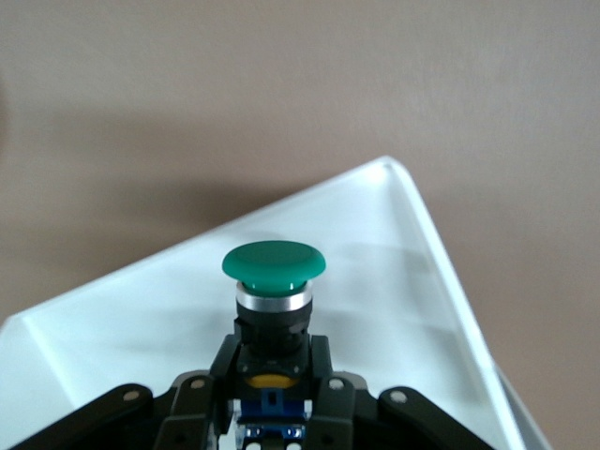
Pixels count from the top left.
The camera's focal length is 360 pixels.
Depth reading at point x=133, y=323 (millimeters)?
287 mm
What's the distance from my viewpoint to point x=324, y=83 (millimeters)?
249 mm
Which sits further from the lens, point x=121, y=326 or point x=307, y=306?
point x=121, y=326
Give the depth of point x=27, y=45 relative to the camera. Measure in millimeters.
275 mm
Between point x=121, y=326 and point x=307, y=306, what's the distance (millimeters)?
219 mm
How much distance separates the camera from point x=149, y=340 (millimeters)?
286 mm
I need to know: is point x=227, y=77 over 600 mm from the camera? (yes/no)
no
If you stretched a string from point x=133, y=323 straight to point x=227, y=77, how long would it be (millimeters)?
203 mm
